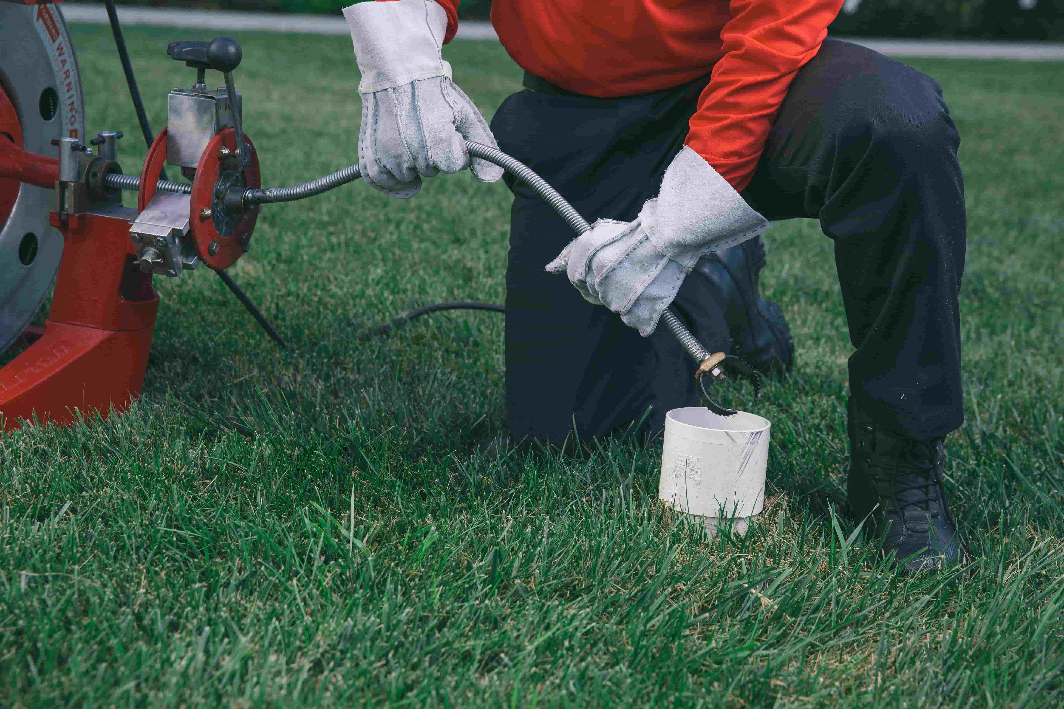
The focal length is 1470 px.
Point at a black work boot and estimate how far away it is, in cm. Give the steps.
Position in the image: (902, 494)
Edges: (851, 397), (943, 567)
Span in the image = √((943 − 851)² + (567 − 397)²) = 193 px
Real span ≈ 22.2 cm
Depth = focal length × real span ÷ span in the image = 1470 × 22.2 ÷ 193 = 169.1 cm
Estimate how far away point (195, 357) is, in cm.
217.2
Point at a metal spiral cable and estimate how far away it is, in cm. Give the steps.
Position in the image: (354, 174)
Edges: (103, 179), (708, 353)
Span in the image = √((708 − 103)² + (353 − 179)²) = 630 px
Real span ≈ 71.1 cm
Depth = focal length × real span ÷ span in the image = 1470 × 71.1 ÷ 630 = 165.9 cm
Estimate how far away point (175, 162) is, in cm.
177.6
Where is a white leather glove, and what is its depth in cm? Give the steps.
Position in the image: (658, 242)
Edges: (583, 296), (732, 189)
Span in the image = √((732 − 583)² + (296 − 189)²) = 183 px
Real span ≈ 20.1 cm
Depth = focal length × real span ÷ span in the image = 1470 × 20.1 ÷ 183 = 161.5 cm
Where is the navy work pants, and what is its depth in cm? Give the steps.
Position in the image: (804, 170)
Edges: (508, 275), (964, 212)
Span in the image = √((964 − 508)² + (275 − 212)²) = 460 px
Real span ≈ 52.1 cm
Depth = focal length × real span ÷ span in the image = 1470 × 52.1 ÷ 460 = 166.5 cm
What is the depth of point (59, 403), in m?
1.83
